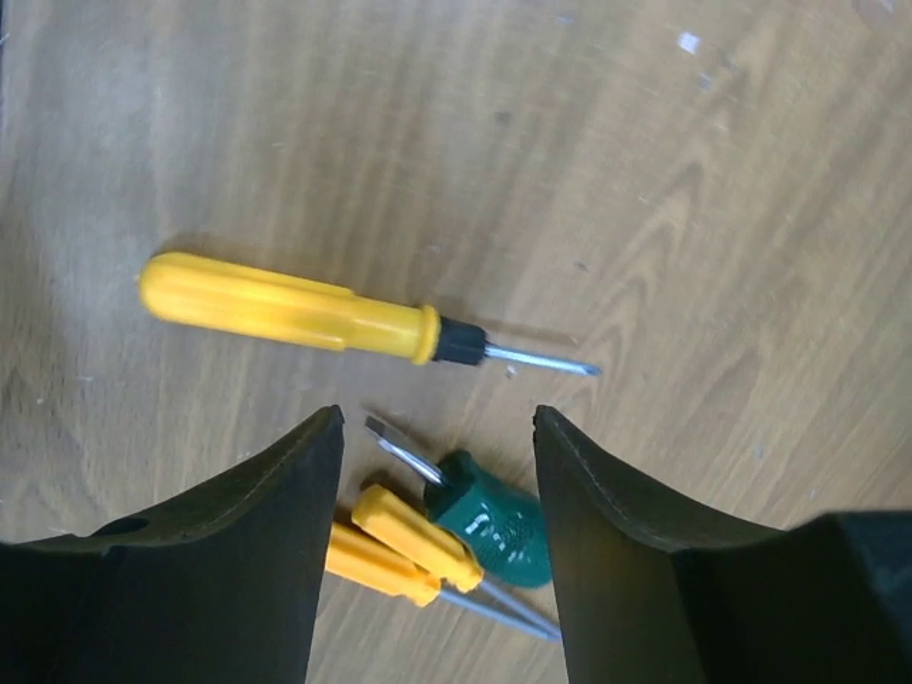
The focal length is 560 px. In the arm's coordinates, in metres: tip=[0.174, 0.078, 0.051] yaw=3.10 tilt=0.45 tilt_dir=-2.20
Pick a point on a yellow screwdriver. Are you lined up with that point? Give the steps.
Yellow screwdriver: at (185, 288)
Spot straight below the gripper: (417, 371)
Error right in the image ≈ -0.060 m
Error up in the image ≈ 0.033 m
Image right, in the arm's axes = (cos(yaw), sin(yaw)) = (cos(3.10), sin(3.10)) = (-0.999, 0.042)
Image up, in the arm's axes = (-sin(yaw), cos(yaw)) = (-0.042, -0.999)
Move = error right * image right + error up * image up = -0.060 * (-0.999, 0.042) + 0.033 * (-0.042, -0.999) = (0.059, -0.035) m
Target = tip + move = (0.174, 0.078) + (0.059, -0.035) = (0.233, 0.043) m
Length of the move = sqrt(0.059^2 + (-0.035)^2) = 0.069 m
Lined up (within 0.02 m)? 0.069 >= 0.02, so no
